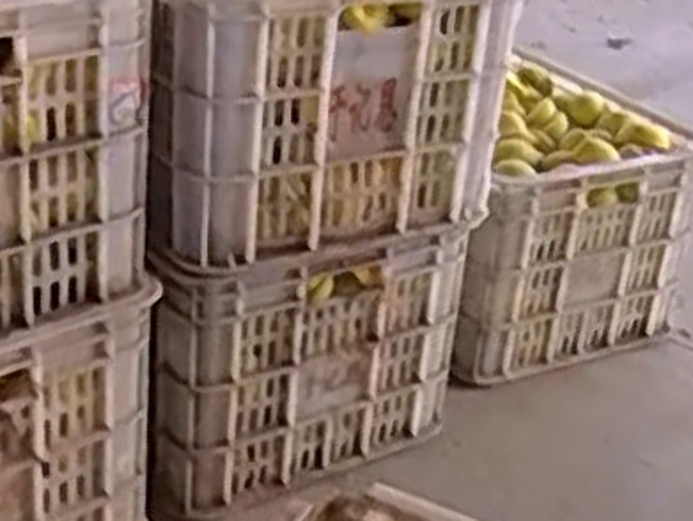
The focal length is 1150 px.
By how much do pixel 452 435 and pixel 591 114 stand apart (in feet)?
1.700

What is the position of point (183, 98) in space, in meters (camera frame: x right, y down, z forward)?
(-0.136, -0.135, 0.955)

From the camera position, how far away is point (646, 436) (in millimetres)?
1331

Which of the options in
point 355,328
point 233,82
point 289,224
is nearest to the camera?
point 233,82

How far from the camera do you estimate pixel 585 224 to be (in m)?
1.365

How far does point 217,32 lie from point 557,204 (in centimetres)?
56.9

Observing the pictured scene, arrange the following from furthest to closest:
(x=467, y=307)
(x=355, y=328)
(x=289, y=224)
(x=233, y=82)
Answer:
(x=467, y=307) → (x=355, y=328) → (x=289, y=224) → (x=233, y=82)

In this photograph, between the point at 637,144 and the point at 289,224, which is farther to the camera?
the point at 637,144

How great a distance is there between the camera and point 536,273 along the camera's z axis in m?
1.360

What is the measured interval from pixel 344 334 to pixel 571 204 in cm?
35.4

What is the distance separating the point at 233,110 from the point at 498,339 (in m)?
0.551

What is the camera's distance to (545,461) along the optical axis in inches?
51.46

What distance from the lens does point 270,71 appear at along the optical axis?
37.76 inches

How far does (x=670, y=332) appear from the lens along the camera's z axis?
1.549 metres

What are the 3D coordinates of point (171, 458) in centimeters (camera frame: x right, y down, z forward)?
(-16.8, 18.9, 111.5)

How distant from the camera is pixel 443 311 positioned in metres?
1.233

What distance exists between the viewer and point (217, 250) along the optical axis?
3.313ft

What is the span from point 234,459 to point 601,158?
0.565m

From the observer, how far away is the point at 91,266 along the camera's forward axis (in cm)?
92.8

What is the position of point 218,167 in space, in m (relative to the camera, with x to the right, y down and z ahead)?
(-0.108, -0.079, 0.971)

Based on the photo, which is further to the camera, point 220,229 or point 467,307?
point 467,307

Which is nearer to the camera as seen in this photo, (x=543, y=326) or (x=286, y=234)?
(x=286, y=234)

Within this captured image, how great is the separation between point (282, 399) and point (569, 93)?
0.710 metres
